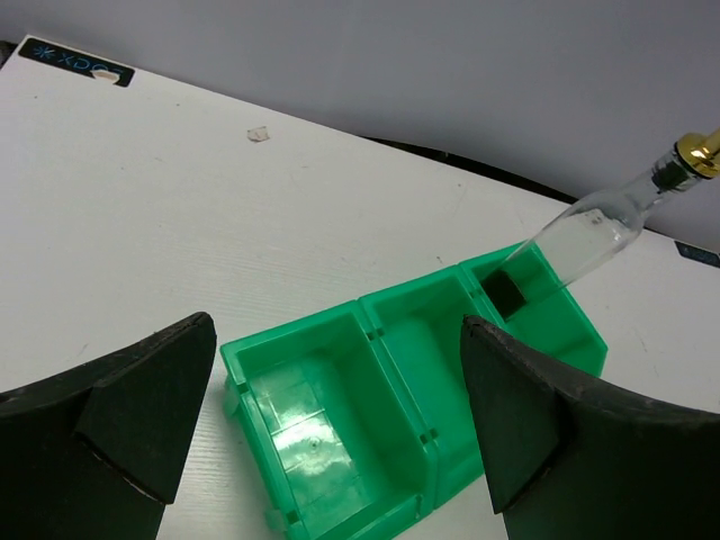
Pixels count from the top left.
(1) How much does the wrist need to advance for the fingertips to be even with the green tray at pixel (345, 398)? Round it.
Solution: 9 cm
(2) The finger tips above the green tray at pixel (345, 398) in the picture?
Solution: yes
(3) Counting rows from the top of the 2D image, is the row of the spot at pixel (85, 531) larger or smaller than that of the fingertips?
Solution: larger
